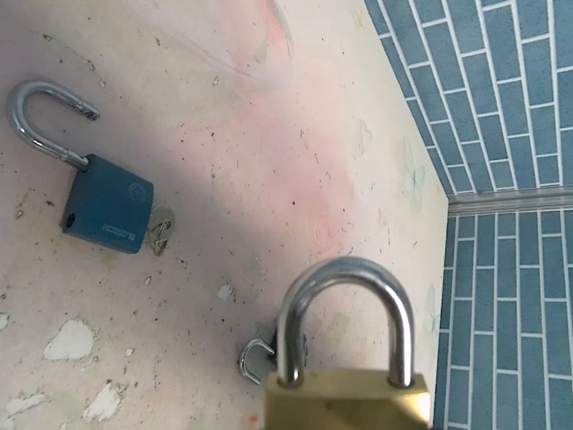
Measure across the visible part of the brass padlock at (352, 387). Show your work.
Real span ~ 3.4 cm
Opposite edges: (266, 387), (427, 387)
Span in pixels = 427 - 266 = 161 px
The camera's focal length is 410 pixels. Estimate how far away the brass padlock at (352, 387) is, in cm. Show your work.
Depth = focal length * real span / span in pixels = 410 * 3.4 / 161 = 8.7 cm
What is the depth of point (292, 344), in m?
0.088
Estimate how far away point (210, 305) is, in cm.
27.3
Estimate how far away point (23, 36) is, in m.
0.186
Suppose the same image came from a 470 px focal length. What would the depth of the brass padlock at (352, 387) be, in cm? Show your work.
Depth = focal length * real span / span in pixels = 470 * 3.4 / 161 = 9.9 cm
